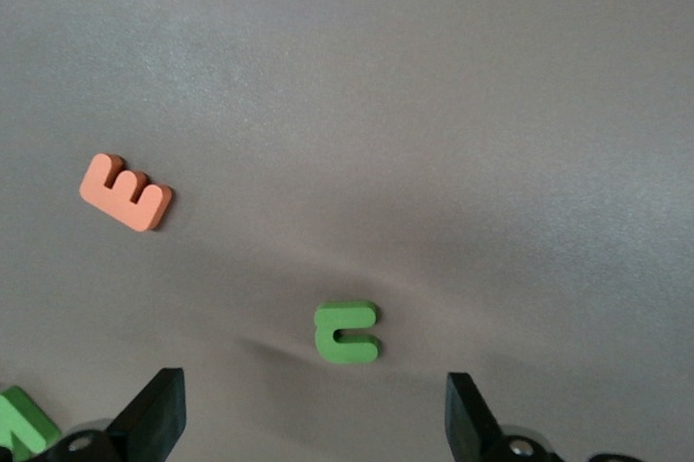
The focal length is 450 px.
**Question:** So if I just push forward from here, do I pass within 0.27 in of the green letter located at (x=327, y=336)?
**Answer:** No

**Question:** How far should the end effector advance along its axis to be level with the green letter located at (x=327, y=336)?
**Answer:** It's 1.4 cm.

